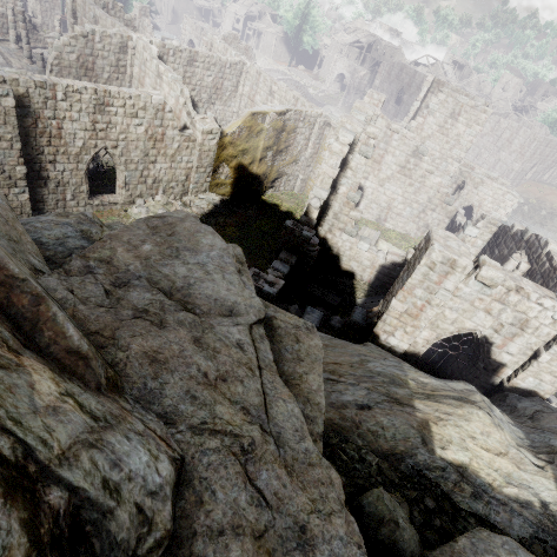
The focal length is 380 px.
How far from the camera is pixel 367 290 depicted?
22.4 meters

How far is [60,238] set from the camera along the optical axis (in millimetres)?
6902

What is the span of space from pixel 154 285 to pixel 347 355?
4874mm

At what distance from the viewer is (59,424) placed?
2.13 m

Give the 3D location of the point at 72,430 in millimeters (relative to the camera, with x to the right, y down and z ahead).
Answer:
(-1158, 863, 2152)

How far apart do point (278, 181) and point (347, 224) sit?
992cm

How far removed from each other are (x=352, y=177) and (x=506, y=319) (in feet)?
39.0

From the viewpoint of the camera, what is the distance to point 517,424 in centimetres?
770

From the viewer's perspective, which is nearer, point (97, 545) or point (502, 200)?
point (97, 545)

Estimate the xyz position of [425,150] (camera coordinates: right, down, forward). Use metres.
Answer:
(10.52, -9.06, 26.81)

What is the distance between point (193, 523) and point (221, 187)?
25567 mm

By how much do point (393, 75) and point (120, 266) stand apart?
72822 mm

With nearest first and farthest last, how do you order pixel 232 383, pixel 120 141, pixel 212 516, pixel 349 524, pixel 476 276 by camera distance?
pixel 212 516 < pixel 349 524 < pixel 232 383 < pixel 476 276 < pixel 120 141

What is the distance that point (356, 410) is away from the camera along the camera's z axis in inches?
229

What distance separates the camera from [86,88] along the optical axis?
59.5ft

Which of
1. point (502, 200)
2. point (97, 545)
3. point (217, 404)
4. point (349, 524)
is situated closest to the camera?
point (97, 545)

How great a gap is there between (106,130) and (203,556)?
69.6 ft

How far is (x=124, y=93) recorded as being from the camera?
19.2m

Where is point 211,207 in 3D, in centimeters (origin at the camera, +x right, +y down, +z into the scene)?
(-434, -458, 2550)

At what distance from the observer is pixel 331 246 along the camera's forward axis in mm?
22670

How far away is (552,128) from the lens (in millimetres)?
70743

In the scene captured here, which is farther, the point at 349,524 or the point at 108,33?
the point at 108,33

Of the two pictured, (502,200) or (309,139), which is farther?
(502,200)
